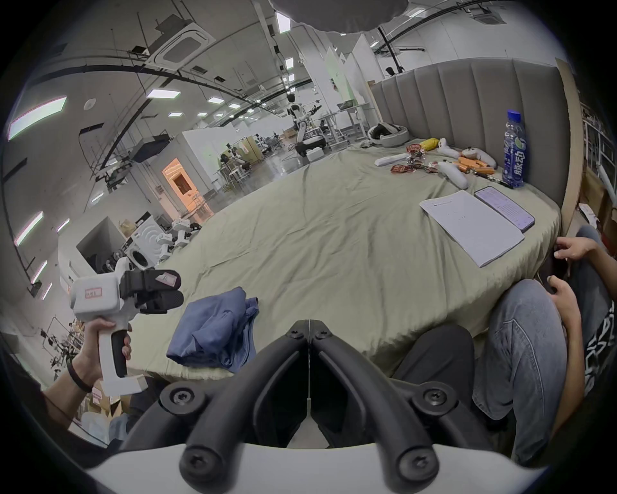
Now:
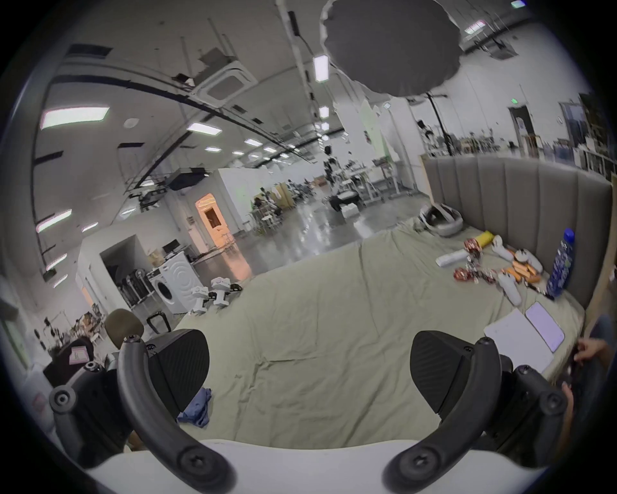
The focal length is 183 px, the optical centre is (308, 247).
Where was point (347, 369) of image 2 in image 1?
[272, 255]
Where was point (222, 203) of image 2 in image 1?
[188, 165]
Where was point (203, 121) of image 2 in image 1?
[162, 86]
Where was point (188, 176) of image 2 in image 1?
[151, 145]
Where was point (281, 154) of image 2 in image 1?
[248, 110]
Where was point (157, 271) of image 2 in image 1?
[130, 240]
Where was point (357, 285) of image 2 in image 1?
[296, 193]
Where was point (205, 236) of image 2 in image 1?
[176, 202]
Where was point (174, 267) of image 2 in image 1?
[145, 232]
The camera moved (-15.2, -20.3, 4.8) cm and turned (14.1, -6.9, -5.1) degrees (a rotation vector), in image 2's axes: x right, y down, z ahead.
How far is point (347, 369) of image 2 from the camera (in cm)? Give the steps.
Match in image 1: (272, 255)
Lens distortion: too large to triangulate
Estimated depth: about 42.4 cm
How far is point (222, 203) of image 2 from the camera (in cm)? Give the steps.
Match in image 1: (188, 165)
Lens distortion: too large to triangulate
Estimated depth: about 695.3 cm
